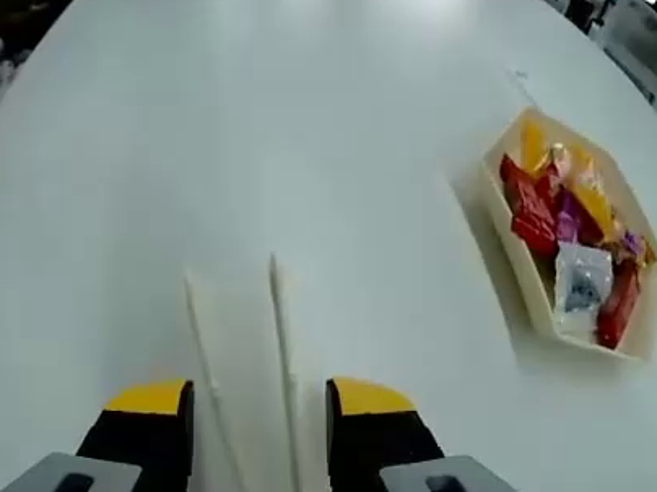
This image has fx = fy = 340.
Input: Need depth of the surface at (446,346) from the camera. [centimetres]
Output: About 17.0 cm.
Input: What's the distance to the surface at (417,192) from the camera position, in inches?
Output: About 8.5 in.
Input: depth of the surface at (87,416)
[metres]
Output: About 0.121 m.
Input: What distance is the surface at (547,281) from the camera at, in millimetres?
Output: About 180 mm.
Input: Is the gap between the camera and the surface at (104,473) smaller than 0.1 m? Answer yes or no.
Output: Yes.
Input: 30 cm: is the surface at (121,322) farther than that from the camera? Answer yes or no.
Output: No.
